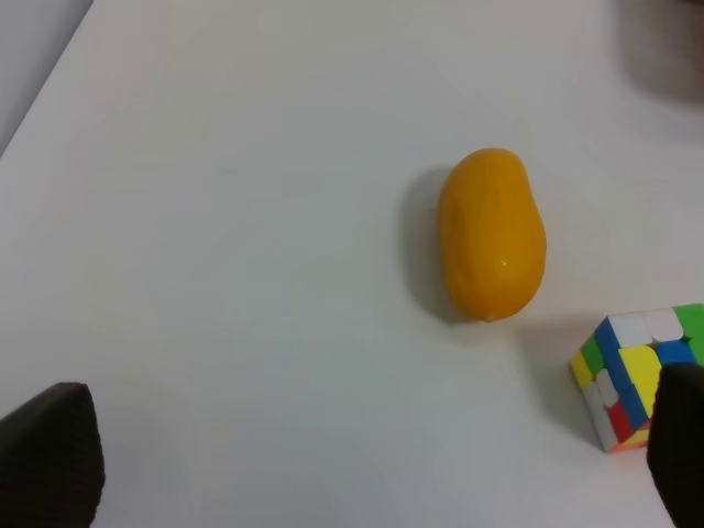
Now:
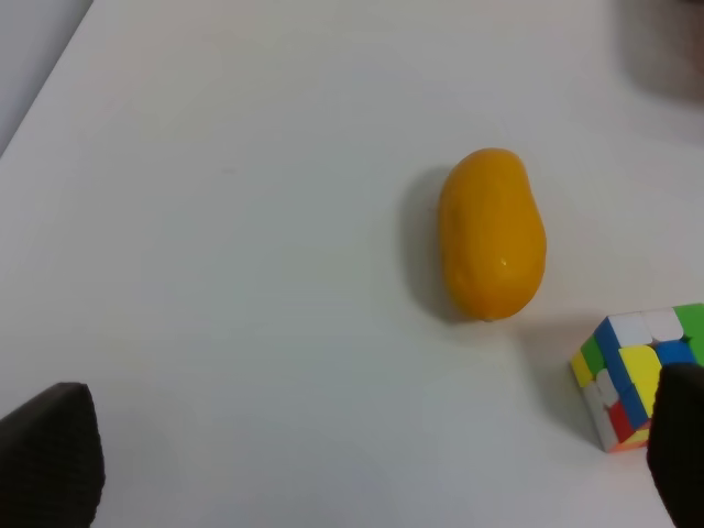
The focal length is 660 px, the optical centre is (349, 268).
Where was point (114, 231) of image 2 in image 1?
out of view
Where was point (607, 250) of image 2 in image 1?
out of view
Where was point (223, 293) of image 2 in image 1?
out of view
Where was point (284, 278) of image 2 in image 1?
out of view
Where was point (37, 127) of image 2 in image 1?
out of view
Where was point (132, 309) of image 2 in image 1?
out of view
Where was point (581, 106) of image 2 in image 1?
out of view
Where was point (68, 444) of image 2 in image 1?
on the gripper
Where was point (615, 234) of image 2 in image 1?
out of view
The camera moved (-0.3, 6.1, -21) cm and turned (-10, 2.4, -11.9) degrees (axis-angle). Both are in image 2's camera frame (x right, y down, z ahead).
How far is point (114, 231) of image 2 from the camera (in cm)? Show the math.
Match in image 1: out of view, so can't triangulate
Depth ≈ 39.2 cm
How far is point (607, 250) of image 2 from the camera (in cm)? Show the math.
Match in image 1: out of view, so can't triangulate
Depth ≈ 37.2 cm
